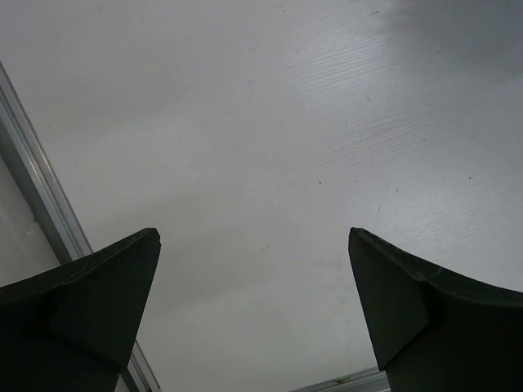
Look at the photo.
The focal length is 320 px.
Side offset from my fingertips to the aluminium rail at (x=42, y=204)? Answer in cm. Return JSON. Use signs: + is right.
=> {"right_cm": -26.4}
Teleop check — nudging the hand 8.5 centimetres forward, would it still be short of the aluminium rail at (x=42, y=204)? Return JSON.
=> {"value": true}
